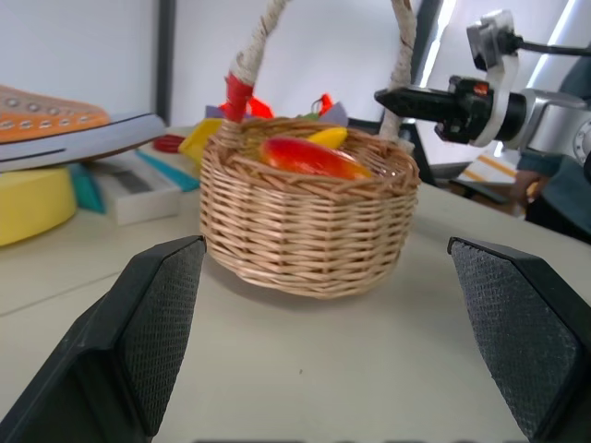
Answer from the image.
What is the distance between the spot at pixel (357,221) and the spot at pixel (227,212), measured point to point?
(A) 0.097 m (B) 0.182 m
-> (A)
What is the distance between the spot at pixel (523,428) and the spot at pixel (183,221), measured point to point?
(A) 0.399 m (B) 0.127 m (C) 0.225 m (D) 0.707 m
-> (A)
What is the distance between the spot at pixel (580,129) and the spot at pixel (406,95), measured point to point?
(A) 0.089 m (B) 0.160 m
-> (B)
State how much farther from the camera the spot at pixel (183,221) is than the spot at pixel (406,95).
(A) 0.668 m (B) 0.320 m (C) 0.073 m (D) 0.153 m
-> (C)
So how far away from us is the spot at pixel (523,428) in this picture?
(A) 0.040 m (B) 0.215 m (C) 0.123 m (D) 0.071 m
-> (D)
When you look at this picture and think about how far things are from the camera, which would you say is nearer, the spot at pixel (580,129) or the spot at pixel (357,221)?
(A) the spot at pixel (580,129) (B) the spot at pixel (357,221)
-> (B)
